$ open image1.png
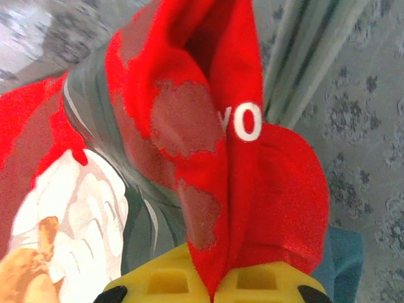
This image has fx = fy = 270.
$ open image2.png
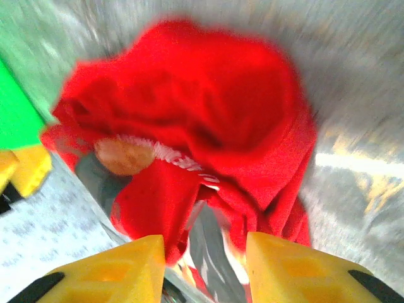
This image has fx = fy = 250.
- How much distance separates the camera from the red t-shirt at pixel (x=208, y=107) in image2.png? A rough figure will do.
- About 11cm.
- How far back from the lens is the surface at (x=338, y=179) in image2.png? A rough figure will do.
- About 11cm.
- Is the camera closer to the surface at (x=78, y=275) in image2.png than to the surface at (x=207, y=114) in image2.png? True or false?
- True.
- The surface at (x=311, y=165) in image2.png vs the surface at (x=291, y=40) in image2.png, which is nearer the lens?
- The surface at (x=291, y=40) in image2.png.
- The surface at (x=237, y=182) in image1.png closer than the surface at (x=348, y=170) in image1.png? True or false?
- True.
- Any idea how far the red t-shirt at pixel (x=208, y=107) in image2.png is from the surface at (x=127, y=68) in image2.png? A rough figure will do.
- About 6cm.
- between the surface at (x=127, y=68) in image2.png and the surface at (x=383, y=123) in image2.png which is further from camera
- The surface at (x=127, y=68) in image2.png.
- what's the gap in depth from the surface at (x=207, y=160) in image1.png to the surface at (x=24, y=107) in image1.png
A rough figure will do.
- About 13cm.
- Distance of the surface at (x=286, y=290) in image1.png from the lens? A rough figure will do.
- About 6cm.
